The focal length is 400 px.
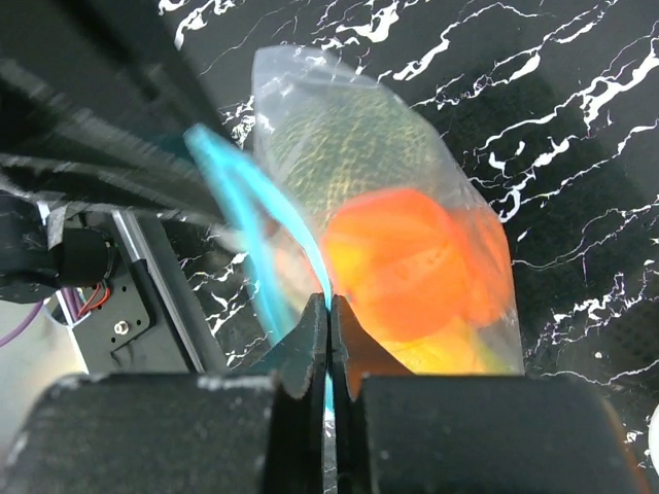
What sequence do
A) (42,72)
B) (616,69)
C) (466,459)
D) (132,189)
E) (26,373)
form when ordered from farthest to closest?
1. (26,373)
2. (616,69)
3. (132,189)
4. (42,72)
5. (466,459)

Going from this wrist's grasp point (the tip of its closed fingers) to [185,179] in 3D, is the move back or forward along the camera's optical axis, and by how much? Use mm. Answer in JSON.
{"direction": "back", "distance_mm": 35}

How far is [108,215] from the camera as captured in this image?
44.3 centimetres

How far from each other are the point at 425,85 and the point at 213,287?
10.72 inches

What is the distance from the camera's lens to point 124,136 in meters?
0.094

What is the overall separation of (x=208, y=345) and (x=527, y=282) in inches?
11.79

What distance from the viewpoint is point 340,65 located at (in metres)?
0.365

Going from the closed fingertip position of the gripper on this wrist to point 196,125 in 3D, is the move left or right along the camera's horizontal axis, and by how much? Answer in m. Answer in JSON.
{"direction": "left", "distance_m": 0.035}

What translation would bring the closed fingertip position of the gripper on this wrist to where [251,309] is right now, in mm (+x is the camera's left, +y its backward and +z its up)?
(77, -238, -36)

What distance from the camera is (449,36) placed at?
0.336 m

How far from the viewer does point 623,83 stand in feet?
0.966

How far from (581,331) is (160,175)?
0.309 meters

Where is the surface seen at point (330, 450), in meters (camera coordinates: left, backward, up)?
(0.001, -0.098, -0.049)

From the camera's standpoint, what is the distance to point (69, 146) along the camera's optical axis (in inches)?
4.36

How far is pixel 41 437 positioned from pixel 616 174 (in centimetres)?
35.7

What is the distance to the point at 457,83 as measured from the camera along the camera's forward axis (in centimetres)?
33.2

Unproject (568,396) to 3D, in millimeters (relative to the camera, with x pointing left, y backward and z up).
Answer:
(-19, -33, -12)

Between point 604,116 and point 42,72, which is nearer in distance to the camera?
point 42,72

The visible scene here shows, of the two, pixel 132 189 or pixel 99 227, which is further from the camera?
pixel 99 227

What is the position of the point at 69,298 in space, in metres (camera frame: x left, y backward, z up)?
(0.307, -0.464, -0.055)

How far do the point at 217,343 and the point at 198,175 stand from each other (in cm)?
31.9

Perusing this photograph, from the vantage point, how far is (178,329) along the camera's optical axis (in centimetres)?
41.7

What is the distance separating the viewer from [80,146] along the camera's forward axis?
0.365 ft

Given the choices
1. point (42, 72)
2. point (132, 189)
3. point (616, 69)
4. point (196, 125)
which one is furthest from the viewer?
point (616, 69)

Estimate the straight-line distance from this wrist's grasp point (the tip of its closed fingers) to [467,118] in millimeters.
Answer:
247

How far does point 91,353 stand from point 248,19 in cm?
39.4

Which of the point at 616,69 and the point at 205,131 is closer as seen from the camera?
the point at 205,131
